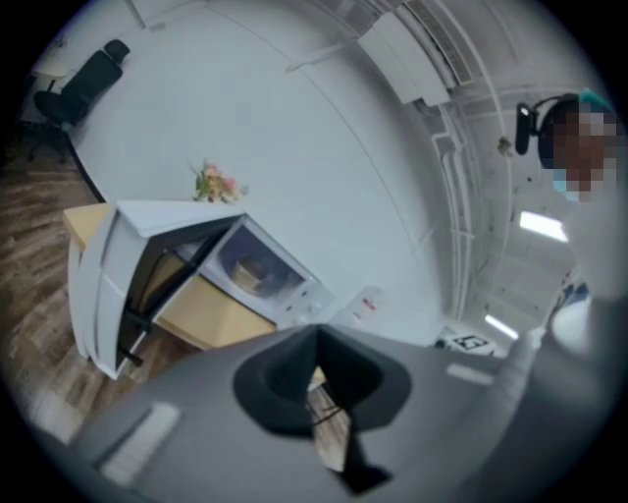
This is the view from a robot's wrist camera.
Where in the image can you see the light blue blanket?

Not found.

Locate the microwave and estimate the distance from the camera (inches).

column 286, row 286, 21.0 inches

